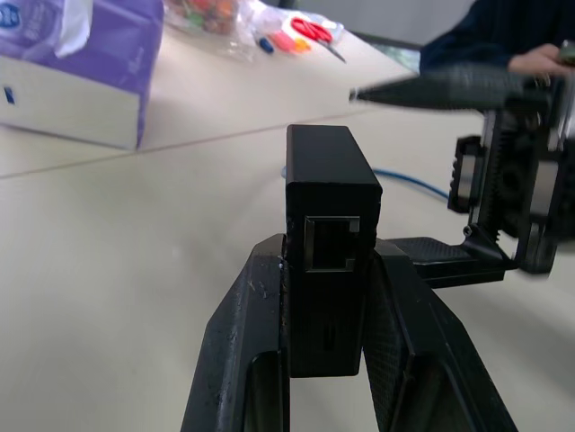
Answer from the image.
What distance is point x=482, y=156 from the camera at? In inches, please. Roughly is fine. 6 in
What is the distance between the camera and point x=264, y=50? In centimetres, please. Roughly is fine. 46 cm
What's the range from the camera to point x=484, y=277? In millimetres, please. 133 mm
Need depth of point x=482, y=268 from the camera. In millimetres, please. 132 mm
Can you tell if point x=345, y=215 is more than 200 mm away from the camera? no
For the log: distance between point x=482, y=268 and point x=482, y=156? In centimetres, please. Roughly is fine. 5 cm
